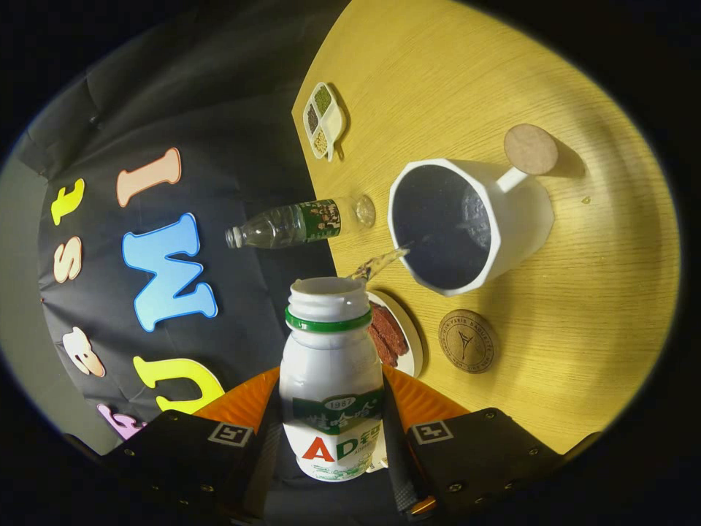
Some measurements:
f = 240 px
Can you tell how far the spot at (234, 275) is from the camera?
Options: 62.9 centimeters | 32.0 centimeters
62.9 centimeters

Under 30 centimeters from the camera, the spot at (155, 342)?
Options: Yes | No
No

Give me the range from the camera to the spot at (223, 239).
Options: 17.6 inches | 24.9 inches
24.9 inches

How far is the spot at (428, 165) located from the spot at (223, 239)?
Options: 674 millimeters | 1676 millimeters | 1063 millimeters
674 millimeters

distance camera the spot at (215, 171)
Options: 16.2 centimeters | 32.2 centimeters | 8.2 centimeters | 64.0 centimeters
64.0 centimeters

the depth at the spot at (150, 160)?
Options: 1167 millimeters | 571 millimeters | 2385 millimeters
571 millimeters

